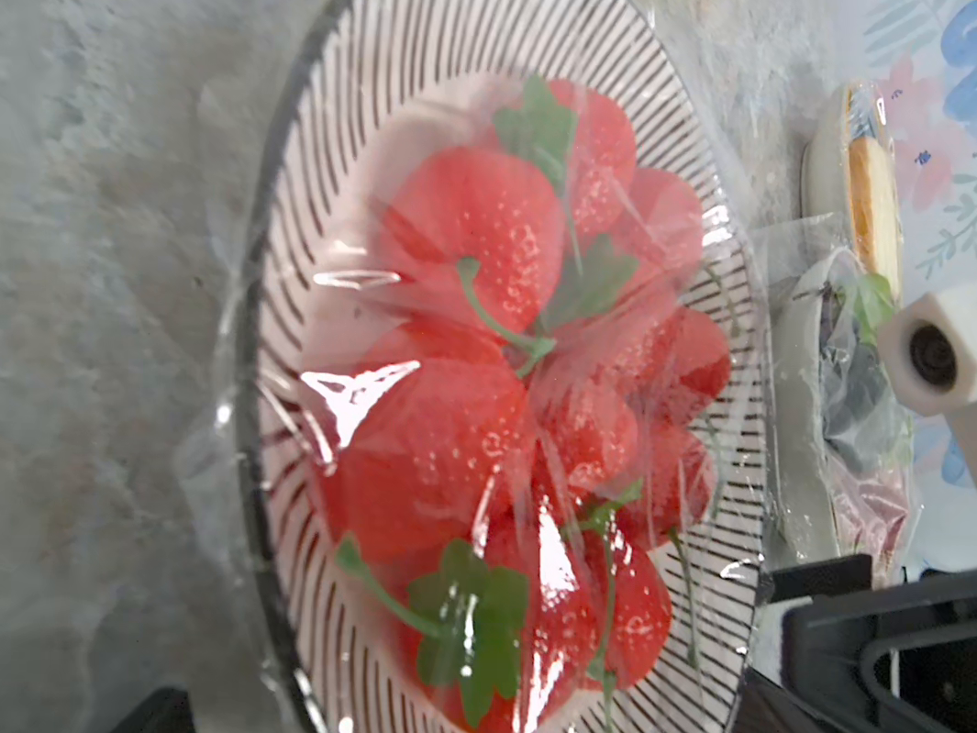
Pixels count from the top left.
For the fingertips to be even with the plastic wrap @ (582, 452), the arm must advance 3 centimetres.
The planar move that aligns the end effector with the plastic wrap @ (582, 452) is 2 centimetres right and 2 centimetres up.
